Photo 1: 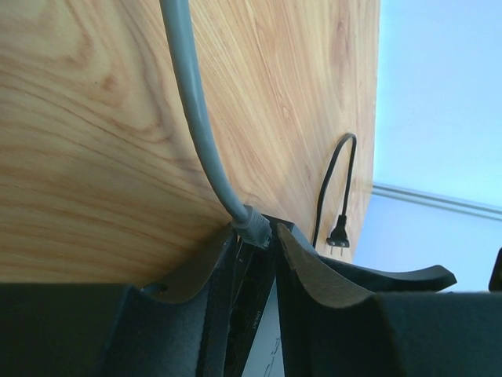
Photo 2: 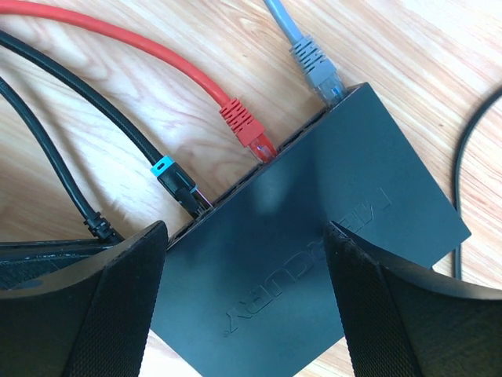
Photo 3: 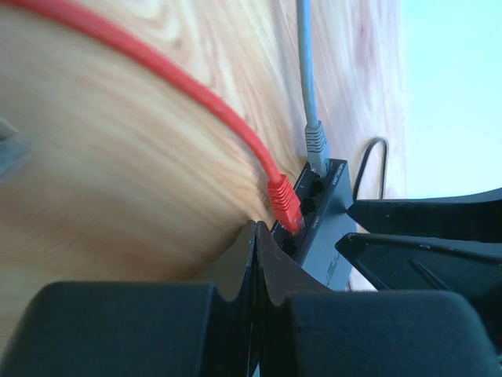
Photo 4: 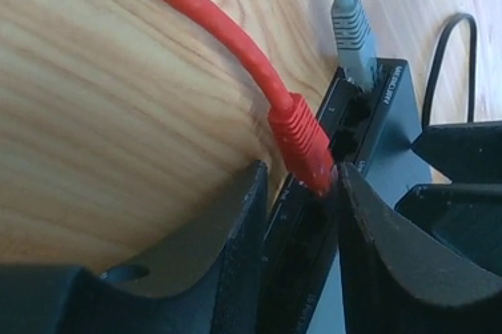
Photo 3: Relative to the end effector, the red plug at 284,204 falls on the right.
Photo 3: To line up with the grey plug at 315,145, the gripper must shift right.
